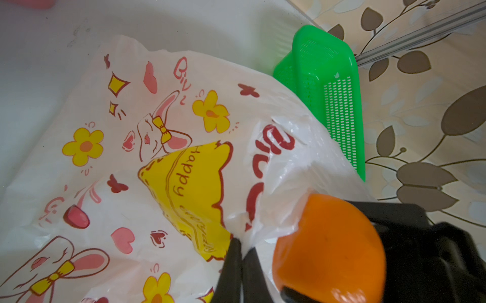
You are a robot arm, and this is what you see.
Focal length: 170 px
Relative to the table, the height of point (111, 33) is 0 inches.
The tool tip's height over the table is 8 inches.
